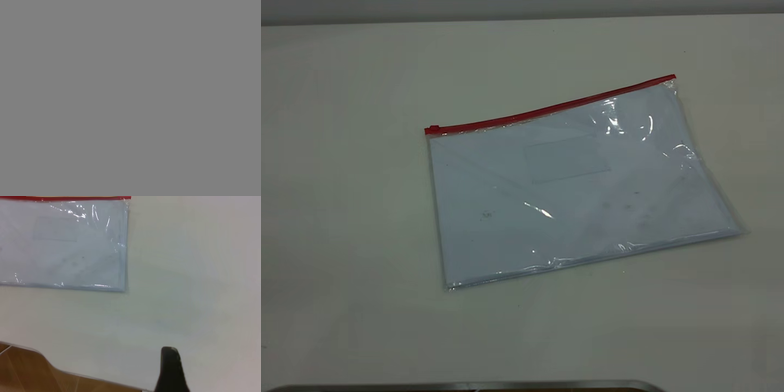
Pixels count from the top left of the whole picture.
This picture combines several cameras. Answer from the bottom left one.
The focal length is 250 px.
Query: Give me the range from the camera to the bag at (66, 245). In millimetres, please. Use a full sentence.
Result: Looking through the camera, the bag at (66, 245) is about 535 mm away.
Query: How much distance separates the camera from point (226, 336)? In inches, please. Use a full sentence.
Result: In this image, the depth of point (226, 336) is roughly 19.1 in.
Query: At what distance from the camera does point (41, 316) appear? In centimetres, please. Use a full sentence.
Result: From the viewpoint of this photo, point (41, 316) is 47.0 cm away.
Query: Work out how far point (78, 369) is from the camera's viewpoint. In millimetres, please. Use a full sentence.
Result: The z-distance from the camera to point (78, 369) is 436 mm.
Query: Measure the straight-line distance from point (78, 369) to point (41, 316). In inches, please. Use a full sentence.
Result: A straight line from point (78, 369) to point (41, 316) would be 4.8 in long.
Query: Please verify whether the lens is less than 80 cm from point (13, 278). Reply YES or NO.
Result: YES.
